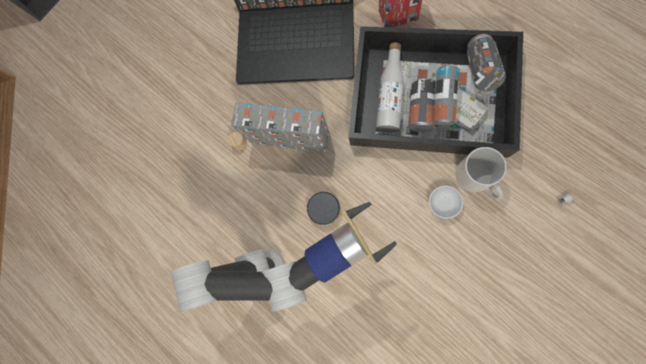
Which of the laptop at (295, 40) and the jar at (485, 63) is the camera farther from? The laptop.
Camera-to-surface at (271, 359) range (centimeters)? Approximately 92.6 cm.
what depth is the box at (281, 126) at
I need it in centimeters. Approximately 85.6 cm.
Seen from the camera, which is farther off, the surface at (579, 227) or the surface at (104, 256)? The surface at (104, 256).
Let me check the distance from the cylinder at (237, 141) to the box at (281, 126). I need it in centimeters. Approximately 19.6 cm.
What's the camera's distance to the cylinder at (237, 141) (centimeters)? Approximately 99.7 cm.
